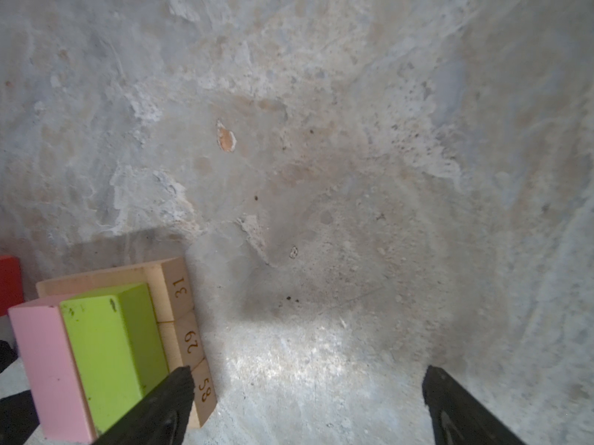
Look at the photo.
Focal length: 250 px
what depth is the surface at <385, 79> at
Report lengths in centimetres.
Approximately 9.4cm.

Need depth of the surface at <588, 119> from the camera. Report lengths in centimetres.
Approximately 8.0cm.

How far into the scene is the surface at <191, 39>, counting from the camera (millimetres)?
Approximately 111mm.

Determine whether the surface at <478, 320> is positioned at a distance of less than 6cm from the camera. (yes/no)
No.

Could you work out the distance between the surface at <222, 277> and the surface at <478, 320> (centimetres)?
Approximately 10.9cm.

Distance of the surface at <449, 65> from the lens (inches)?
Approximately 3.5in.

